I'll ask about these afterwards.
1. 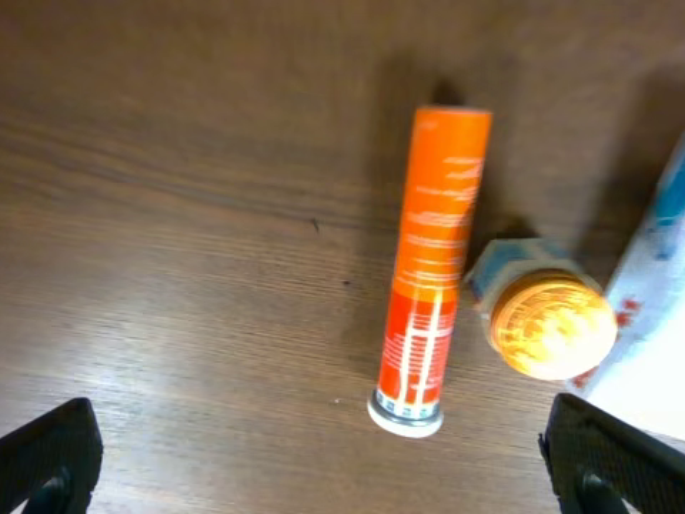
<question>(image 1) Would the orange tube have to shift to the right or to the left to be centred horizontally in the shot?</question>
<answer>left</answer>
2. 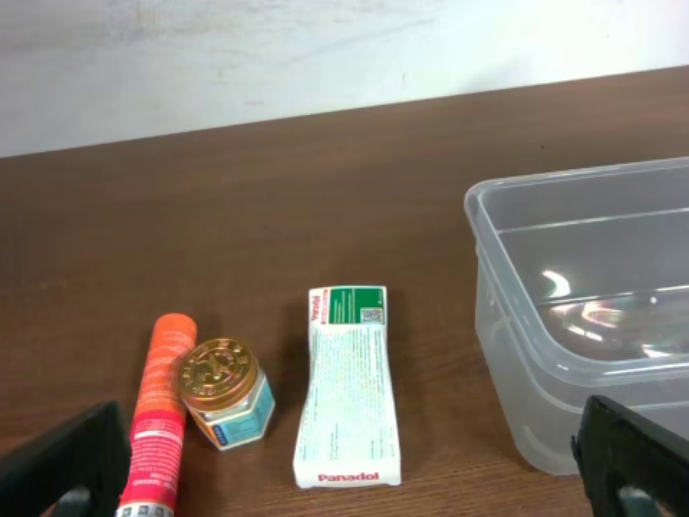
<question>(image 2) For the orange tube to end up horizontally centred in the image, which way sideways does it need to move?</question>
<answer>right</answer>
